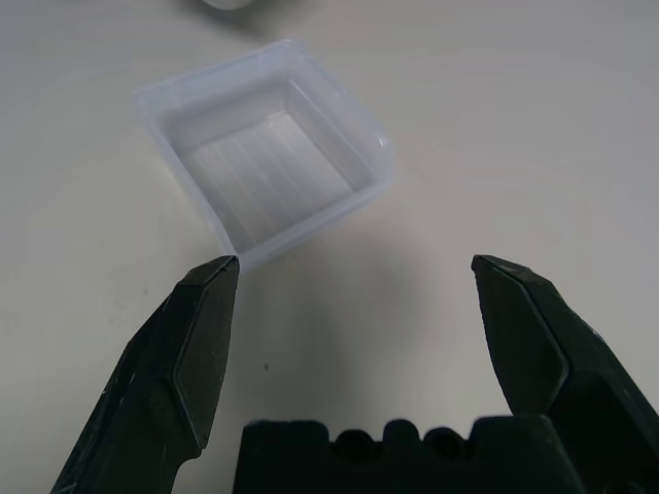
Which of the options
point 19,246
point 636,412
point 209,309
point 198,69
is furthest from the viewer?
point 198,69

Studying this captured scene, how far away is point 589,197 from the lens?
0.831 ft

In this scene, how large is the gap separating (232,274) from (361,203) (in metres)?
0.127

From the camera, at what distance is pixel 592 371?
2.92 inches

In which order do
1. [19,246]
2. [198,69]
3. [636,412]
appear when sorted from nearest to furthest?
[636,412], [19,246], [198,69]

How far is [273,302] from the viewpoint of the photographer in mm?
207

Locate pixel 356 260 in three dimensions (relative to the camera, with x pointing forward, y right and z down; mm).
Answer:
(221, 18, 7)

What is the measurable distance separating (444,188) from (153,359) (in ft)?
0.684

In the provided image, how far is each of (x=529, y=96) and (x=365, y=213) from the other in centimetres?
17.1

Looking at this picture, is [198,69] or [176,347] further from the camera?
[198,69]

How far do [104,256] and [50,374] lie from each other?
62mm

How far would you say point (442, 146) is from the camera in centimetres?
26.7

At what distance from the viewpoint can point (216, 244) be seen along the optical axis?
22.2 centimetres

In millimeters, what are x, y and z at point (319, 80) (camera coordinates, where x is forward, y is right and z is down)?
(269, -2, -110)

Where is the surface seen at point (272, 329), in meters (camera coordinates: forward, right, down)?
(0.200, -0.024, 0.040)

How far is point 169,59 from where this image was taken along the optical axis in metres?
0.301

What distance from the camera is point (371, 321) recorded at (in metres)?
0.205

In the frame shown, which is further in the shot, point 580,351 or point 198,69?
point 198,69

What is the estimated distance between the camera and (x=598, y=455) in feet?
0.239

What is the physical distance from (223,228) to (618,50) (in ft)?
1.170

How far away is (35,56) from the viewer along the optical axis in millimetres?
295

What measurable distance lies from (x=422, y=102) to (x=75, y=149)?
23.1 cm
